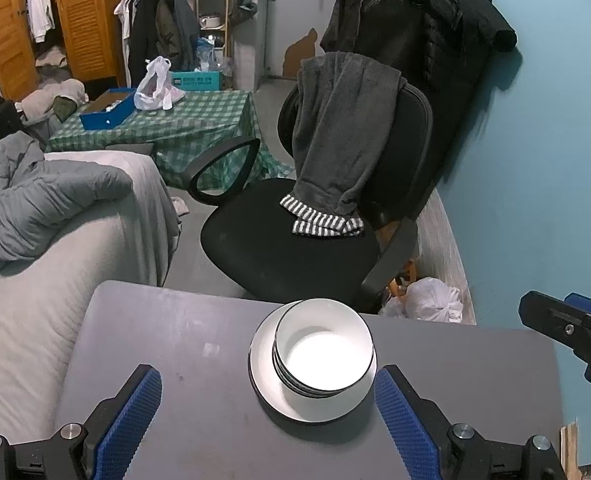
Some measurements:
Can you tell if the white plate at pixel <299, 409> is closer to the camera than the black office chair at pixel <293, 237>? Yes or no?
Yes.
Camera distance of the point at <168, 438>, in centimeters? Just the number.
32.3
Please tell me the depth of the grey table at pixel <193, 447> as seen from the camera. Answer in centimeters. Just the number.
32.3
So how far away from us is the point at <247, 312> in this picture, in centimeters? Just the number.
46.4
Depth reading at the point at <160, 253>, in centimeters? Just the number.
119.1
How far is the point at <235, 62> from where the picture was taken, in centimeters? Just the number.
211.5
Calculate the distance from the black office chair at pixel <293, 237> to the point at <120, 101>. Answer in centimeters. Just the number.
126.6
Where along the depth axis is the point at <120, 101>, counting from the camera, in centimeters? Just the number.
132.7
